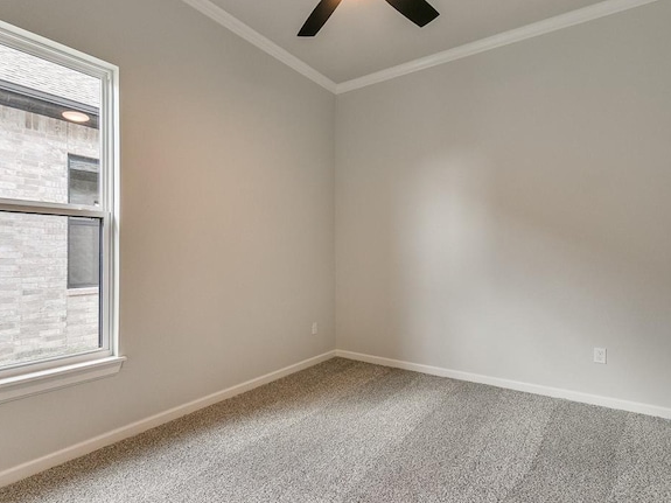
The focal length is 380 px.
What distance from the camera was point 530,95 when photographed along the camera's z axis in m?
2.82

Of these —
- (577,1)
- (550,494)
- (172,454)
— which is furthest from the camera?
(577,1)

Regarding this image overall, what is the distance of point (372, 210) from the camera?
361cm

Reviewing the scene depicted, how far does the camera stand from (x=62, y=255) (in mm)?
2056

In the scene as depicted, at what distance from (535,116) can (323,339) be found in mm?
2634

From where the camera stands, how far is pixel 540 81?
2782mm

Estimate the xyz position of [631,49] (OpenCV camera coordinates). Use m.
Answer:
(1.96, -1.33, 2.46)

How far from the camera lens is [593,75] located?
259 centimetres

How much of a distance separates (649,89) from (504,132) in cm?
89

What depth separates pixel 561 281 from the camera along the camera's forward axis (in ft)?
8.83

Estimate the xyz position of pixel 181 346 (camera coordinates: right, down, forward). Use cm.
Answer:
(-100, 61, 250)

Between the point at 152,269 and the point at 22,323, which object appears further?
the point at 152,269

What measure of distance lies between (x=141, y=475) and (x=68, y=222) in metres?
1.34

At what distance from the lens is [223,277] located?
2759 mm

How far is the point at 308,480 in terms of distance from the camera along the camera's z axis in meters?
1.80

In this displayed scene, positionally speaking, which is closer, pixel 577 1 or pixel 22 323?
pixel 22 323

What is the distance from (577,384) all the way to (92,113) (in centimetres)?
355

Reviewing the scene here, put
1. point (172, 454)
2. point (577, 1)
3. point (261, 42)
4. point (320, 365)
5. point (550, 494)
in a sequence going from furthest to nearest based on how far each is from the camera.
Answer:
point (320, 365) → point (261, 42) → point (577, 1) → point (172, 454) → point (550, 494)

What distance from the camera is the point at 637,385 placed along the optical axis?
8.03 feet

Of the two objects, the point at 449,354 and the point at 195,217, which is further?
the point at 449,354

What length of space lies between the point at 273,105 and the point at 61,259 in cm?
191

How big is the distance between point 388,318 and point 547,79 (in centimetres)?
230

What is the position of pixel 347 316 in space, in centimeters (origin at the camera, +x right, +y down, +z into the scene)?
(12, 65, 379)
